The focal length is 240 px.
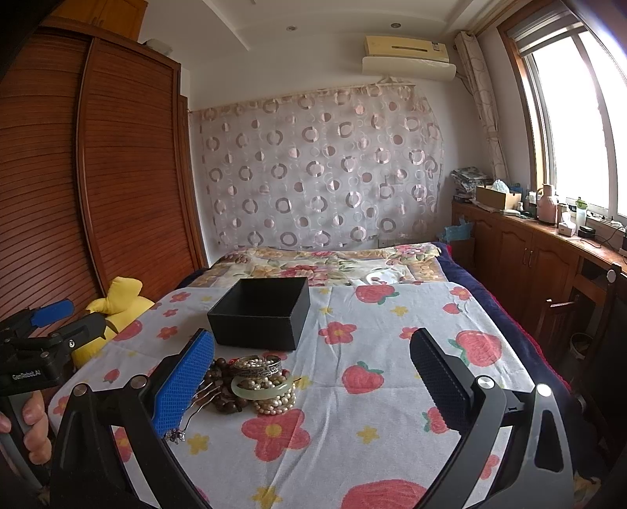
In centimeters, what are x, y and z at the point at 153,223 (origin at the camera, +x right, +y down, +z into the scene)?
(-80.4, -20.4, 101.5)

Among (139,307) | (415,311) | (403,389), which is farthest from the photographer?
(139,307)

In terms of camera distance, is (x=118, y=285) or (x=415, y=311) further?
(x=118, y=285)

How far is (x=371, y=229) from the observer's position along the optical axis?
217.2 centimetres

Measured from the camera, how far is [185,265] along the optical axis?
4.237ft

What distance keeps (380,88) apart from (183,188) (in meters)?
1.838

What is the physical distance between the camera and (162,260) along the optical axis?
1.089m

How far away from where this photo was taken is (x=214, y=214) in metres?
2.260

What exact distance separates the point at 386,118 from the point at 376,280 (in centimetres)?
157.0

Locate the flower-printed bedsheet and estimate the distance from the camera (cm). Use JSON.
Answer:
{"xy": [392, 352], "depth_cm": 29.0}

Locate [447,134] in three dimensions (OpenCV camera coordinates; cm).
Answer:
(125.3, -120.3, 175.1)

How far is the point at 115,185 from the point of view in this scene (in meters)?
0.735

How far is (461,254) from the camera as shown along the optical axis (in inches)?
64.46

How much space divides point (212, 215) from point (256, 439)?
7.822ft

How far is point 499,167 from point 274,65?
7.306 ft

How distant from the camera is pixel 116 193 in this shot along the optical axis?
75.4 centimetres

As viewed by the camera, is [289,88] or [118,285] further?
[289,88]

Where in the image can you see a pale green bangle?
(261, 388)

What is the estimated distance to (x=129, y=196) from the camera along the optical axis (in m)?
0.835
